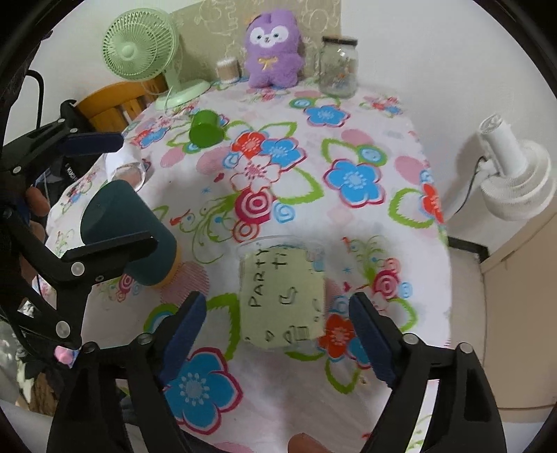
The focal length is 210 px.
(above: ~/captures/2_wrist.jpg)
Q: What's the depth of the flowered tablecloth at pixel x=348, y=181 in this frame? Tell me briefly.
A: Maybe 25.2 cm.
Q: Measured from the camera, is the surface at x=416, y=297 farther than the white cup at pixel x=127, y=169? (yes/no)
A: No
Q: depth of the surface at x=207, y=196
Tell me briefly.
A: The depth is 25.9 cm.
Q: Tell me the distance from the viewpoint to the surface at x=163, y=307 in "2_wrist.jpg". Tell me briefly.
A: 19.2 cm from the camera.
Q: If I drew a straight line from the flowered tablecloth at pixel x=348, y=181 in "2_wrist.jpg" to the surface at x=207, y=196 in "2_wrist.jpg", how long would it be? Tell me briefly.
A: About 17.9 cm, straight-line.
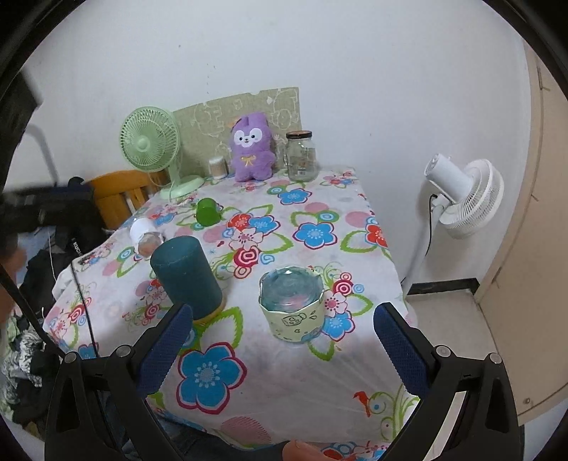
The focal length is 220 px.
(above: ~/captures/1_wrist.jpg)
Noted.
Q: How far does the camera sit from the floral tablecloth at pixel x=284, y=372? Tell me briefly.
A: Depth: 20.3 cm.
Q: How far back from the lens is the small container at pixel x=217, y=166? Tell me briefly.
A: That's 70.7 cm.
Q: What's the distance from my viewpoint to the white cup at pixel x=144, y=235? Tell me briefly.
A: About 36.4 cm.
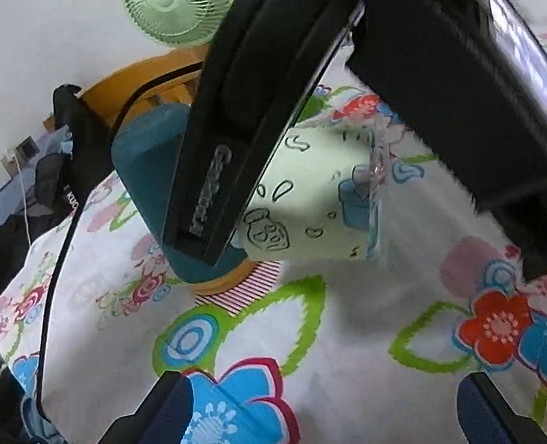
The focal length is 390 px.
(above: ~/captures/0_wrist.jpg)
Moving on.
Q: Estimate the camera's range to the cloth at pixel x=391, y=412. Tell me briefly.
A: 13.6 cm, roughly.
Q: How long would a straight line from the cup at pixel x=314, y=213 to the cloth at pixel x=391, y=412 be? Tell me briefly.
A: 8.6 cm
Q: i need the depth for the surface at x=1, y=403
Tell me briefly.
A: Approximately 67.9 cm.
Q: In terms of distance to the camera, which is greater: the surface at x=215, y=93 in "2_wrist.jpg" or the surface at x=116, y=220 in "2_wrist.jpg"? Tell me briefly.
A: The surface at x=215, y=93 in "2_wrist.jpg" sits farther back.
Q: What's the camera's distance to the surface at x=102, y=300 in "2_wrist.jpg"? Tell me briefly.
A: Around 19.8 cm.
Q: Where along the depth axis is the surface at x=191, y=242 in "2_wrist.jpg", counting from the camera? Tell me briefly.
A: Depth: 22.8 cm.
